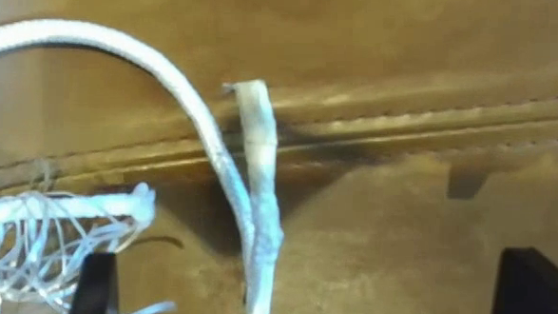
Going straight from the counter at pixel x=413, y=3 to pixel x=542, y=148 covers 55 millimetres.
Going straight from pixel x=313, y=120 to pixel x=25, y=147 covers 85 millimetres.
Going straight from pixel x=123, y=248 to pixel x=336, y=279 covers 65 millimetres.
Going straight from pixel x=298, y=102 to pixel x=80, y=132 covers 65 millimetres.
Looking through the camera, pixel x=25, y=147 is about 201 millimetres away.
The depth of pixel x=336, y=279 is 214 millimetres.
